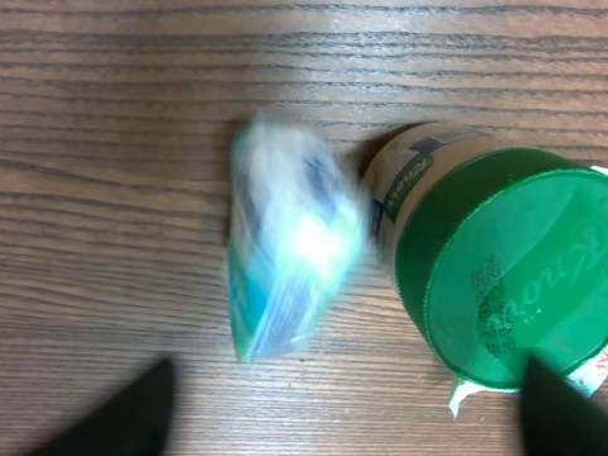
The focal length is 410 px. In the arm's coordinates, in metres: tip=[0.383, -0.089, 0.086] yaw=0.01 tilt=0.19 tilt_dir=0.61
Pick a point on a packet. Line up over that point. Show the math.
Packet: pixel (298, 234)
Where the gripper would land: (309, 279)
Offset right in the picture ≈ -0.004 m
Offset up in the picture ≈ 0.016 m
Picture right, in the arm's axes = (cos(yaw), sin(yaw)) = (cos(0.01), sin(0.01)) = (1.000, 0.010)
Picture up, in the arm's axes = (-sin(yaw), cos(yaw)) = (-0.010, 1.000)
Move = offset right · picture right + offset up · picture up = -0.004 · (1.000, 0.010) + 0.016 · (-0.010, 1.000) = (-0.004, 0.016) m
New position = tip + move = (0.383, -0.089) + (-0.004, 0.016) = (0.379, -0.073) m
Distance to move = √((-0.004)² + 0.016²) = 0.016 m
Lined up already (within 0.02 m)? 0.016 < 0.02, so yes
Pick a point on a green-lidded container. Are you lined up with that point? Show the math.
Green-lidded container: pixel (514, 233)
Where the gripper would land: (309, 279)
Offset right in the picture ≈ 0.045 m
Offset up in the picture ≈ 0.030 m
Picture right, in the arm's axes = (cos(yaw), sin(yaw)) = (cos(0.01), sin(0.01)) = (1.000, 0.010)
Picture up, in the arm's axes = (-sin(yaw), cos(yaw)) = (-0.010, 1.000)
Move = offset right · picture right + offset up · picture up = 0.045 · (1.000, 0.010) + 0.030 · (-0.010, 1.000) = (0.045, 0.030) m
New position = tip + move = (0.383, -0.089) + (0.045, 0.030) = (0.428, -0.059) m
Distance to move = √(0.045² + 0.030²) = 0.054 m
Lined up (within 0.02 m)? 0.054 ≥ 0.02, so no
